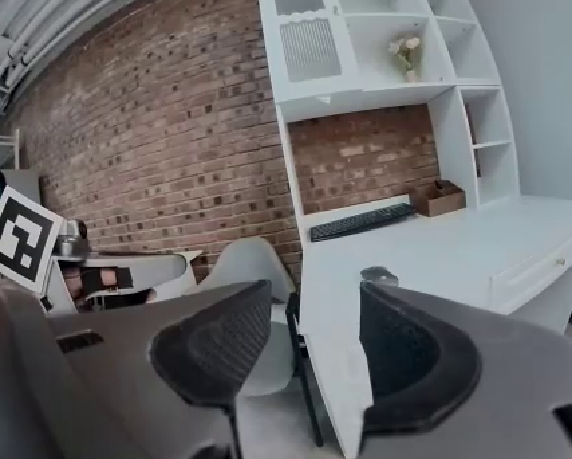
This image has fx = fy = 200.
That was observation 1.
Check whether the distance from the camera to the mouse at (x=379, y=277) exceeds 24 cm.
Yes.
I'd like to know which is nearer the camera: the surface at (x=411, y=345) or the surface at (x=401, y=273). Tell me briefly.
Should be the surface at (x=411, y=345).
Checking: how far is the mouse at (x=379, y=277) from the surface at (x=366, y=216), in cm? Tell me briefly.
Looks like 46.6 cm.
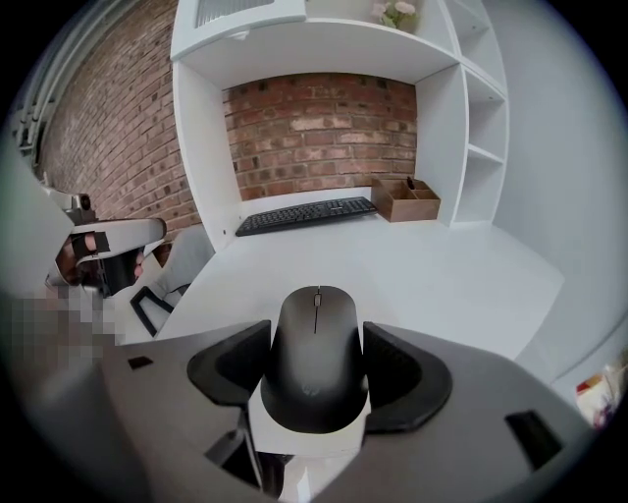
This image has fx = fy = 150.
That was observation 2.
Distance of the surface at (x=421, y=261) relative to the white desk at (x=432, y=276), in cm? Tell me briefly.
Around 4.5 cm, point to point.
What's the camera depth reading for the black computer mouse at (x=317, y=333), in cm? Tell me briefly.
8.6 cm.
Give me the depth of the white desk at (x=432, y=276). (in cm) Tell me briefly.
23.1 cm, roughly.
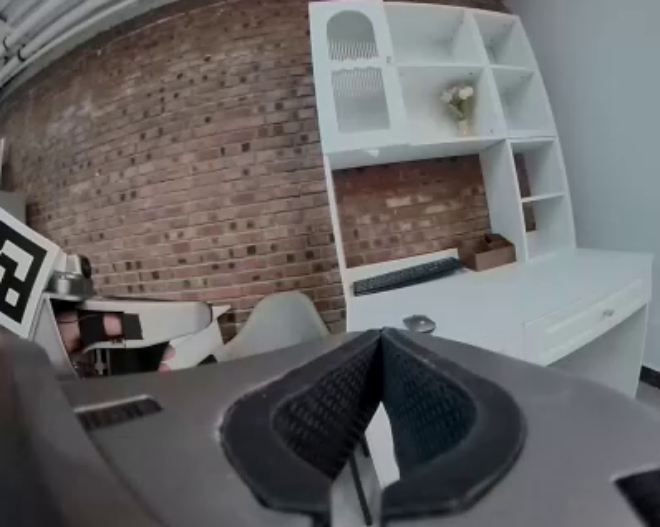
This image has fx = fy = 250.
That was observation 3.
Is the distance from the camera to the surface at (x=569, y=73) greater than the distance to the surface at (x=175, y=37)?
No.
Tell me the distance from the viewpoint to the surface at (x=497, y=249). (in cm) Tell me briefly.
Somewhere near 86.5 cm.
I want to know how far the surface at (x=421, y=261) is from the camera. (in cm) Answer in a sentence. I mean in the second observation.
I'd estimate 26.8 cm.
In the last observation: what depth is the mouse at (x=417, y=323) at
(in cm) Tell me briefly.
Looks like 55.5 cm.
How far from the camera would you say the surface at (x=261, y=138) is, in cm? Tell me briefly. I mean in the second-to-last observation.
Around 46.7 cm.
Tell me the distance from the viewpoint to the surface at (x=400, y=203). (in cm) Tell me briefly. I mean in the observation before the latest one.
Approximately 39.6 cm.
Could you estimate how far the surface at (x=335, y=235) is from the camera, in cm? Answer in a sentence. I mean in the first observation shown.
The depth is 76.5 cm.
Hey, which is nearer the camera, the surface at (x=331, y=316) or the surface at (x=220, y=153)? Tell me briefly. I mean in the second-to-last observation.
The surface at (x=331, y=316), I think.
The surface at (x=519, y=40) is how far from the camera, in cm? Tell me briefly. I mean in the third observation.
64.4 cm or so.
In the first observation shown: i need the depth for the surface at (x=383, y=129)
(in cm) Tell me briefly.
About 83.3 cm from the camera.
